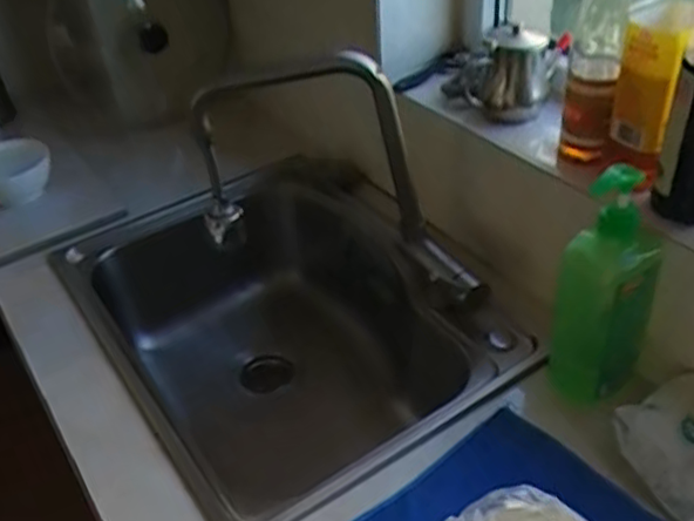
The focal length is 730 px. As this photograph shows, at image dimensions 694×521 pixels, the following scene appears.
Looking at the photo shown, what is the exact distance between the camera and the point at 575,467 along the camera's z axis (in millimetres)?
707

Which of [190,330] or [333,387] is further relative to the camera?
[190,330]

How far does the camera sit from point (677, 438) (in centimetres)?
68.9

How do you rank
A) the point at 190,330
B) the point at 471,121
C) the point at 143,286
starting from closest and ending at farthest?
the point at 471,121, the point at 190,330, the point at 143,286

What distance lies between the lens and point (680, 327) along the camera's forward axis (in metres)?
0.739

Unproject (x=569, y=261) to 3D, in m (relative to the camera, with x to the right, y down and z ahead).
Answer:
(0.223, 0.001, 0.739)

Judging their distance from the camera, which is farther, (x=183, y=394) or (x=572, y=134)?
(x=183, y=394)

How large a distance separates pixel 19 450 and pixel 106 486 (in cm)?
58.7

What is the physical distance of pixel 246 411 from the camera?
41.44 inches

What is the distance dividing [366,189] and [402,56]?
9.25 inches

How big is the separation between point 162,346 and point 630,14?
81.9cm

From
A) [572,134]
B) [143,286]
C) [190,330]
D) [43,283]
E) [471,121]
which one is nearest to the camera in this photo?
[572,134]

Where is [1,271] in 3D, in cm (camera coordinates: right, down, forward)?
(-49.5, 1.6, 105.2)

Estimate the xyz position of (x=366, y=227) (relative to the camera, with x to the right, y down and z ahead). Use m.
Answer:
(0.033, -0.056, 1.239)

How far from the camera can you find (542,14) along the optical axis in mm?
1088

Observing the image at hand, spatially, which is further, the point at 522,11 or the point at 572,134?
the point at 522,11

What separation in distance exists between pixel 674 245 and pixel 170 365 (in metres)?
0.790

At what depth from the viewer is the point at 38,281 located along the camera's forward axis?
1038mm

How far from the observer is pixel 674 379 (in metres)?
0.757

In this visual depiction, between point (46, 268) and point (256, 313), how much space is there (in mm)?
348

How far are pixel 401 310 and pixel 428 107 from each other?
29.4cm

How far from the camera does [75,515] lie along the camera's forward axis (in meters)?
1.371

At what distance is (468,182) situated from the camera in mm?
1026
